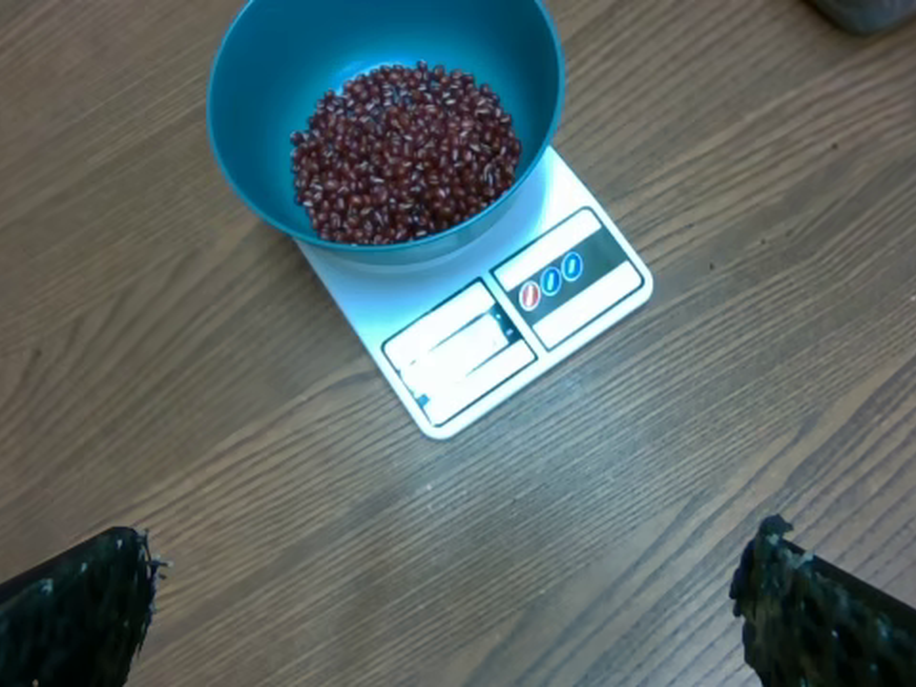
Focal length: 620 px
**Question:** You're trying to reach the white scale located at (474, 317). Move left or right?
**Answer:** right

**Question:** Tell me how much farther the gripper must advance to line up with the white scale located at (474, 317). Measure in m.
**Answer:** around 0.244 meters

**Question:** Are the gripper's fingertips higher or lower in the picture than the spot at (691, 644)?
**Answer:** higher

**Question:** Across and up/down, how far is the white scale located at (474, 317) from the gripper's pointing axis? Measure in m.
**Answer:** right by 0.012 meters and down by 0.065 meters

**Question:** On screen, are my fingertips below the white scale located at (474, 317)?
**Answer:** yes

